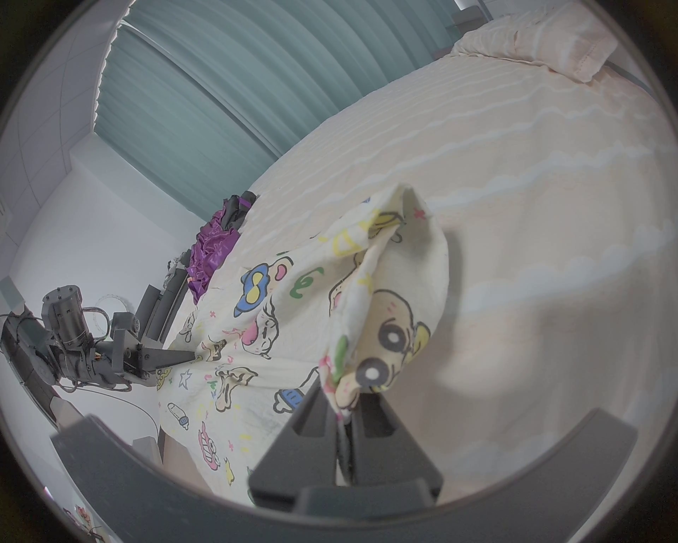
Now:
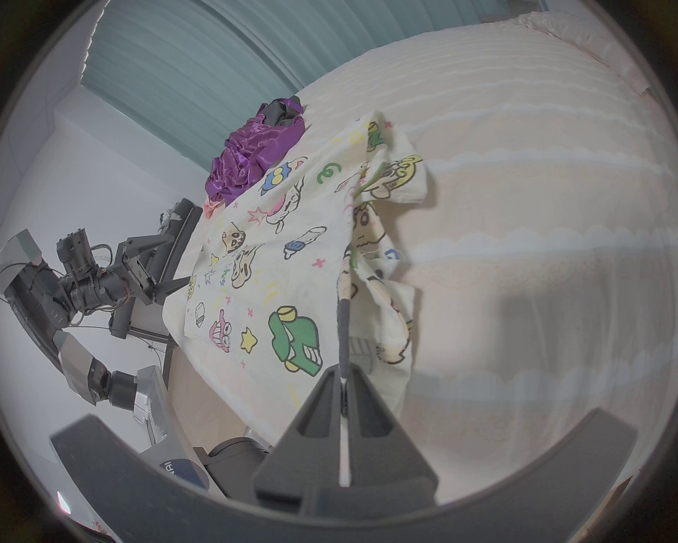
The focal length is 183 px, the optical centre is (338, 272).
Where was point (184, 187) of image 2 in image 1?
[189, 240]
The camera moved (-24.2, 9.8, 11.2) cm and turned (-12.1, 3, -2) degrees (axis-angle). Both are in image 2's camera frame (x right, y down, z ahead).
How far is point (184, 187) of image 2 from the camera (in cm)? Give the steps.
In image 1: (189, 240)
Lens distortion: too large to triangulate
Estimated depth ≈ 158.4 cm
